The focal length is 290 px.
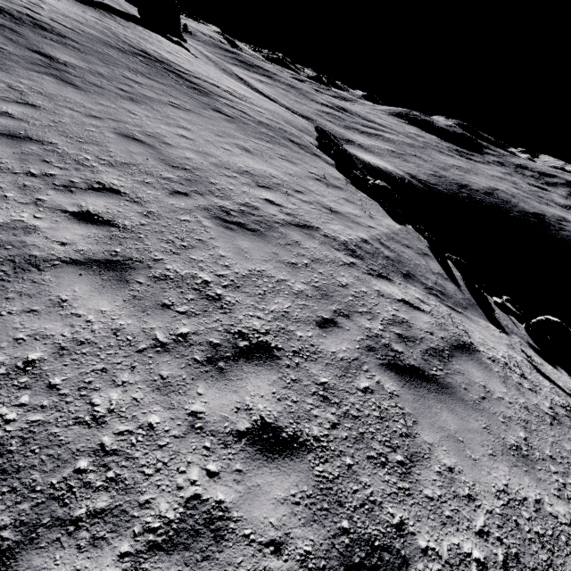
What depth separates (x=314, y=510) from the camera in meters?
2.38

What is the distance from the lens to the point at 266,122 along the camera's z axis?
16109 mm

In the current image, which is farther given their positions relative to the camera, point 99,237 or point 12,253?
point 99,237

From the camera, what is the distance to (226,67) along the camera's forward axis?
68938 mm

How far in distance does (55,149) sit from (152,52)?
19310mm

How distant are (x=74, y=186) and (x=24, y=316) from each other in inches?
118

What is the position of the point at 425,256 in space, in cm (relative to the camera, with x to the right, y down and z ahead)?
(461, -96, 943)

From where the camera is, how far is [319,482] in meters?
2.56

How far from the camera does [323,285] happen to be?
5.10 meters

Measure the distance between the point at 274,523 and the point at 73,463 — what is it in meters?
1.57

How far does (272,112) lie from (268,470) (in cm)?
2297

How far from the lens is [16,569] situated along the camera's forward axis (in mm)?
1652

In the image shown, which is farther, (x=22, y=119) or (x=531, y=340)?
(x=531, y=340)

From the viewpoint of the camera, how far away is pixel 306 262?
5.50m

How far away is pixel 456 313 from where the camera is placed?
23.3 ft

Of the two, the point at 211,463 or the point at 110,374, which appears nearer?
the point at 211,463

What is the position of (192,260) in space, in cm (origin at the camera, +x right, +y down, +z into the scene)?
(-144, -39, 439)

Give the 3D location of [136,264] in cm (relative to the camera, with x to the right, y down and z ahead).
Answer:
(-204, -29, 391)

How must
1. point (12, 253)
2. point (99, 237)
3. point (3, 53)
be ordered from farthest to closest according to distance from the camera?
point (3, 53), point (99, 237), point (12, 253)

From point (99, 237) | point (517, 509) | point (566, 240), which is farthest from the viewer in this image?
point (566, 240)

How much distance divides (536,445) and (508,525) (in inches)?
61.1

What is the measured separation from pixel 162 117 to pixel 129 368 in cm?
990

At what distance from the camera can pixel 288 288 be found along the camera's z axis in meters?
4.66
